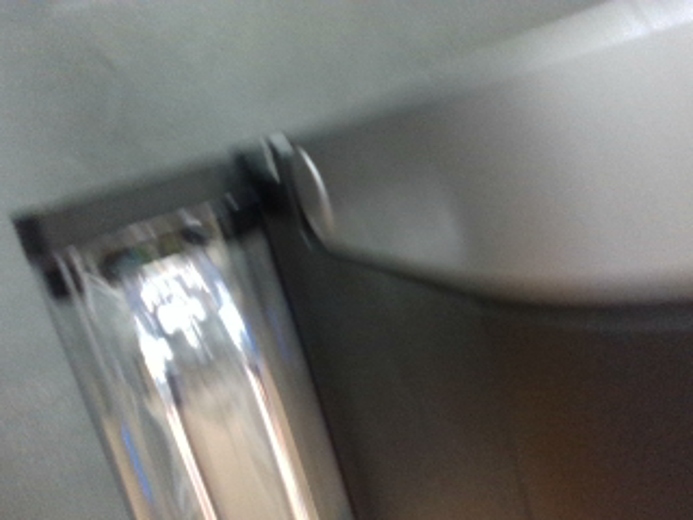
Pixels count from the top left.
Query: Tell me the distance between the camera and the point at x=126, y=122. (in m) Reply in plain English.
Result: The camera sees the point at x=126, y=122 at a depth of 0.405 m.
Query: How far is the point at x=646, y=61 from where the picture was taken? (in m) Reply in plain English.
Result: In this image, the depth of the point at x=646, y=61 is roughly 0.087 m.
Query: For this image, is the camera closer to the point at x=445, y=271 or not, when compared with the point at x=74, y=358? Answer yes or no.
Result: Yes.
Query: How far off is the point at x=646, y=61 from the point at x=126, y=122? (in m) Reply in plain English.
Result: The direct distance between the point at x=126, y=122 and the point at x=646, y=61 works out to 0.369 m.
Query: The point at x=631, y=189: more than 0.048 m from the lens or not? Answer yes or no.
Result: Yes.
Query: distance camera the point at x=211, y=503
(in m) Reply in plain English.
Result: Along the camera's viewing axis, the point at x=211, y=503 is 0.192 m out.
